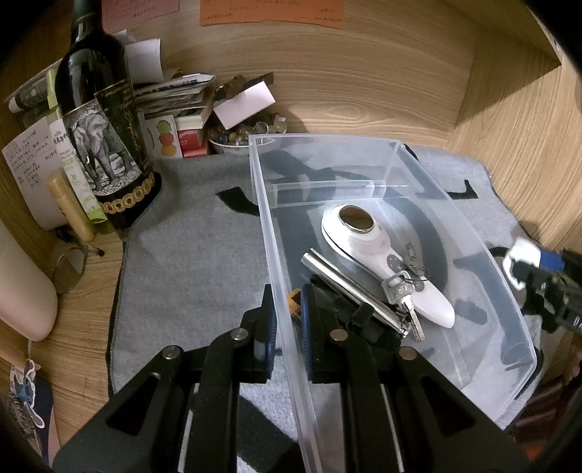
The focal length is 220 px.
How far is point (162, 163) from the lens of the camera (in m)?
0.22

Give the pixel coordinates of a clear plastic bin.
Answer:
(407, 171)

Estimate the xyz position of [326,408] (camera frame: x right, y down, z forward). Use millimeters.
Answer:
(23, 116, 116)

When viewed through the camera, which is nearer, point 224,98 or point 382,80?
point 224,98

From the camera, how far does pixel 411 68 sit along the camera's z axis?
0.914ft

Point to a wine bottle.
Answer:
[98,120]

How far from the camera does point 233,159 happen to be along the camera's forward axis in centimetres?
24.4

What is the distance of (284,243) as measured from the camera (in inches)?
8.07

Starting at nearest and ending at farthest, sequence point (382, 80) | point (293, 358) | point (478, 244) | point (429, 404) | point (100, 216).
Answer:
point (429, 404)
point (293, 358)
point (478, 244)
point (100, 216)
point (382, 80)

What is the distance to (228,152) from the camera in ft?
0.82

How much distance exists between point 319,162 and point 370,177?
6.8cm

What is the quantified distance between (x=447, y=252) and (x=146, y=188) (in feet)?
0.94

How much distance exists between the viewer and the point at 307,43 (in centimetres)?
23.9

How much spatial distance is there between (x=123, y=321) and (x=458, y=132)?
0.66 m

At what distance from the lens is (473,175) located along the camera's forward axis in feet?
1.06

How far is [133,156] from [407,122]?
461 millimetres

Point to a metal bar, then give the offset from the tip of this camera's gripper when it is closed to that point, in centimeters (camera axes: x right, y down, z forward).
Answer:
(349,287), offset (4.4, 0.4, 3.0)

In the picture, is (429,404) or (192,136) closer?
(429,404)

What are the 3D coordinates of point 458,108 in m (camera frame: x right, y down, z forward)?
(0.381, -0.290, 0.340)

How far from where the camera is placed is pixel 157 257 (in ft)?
0.59
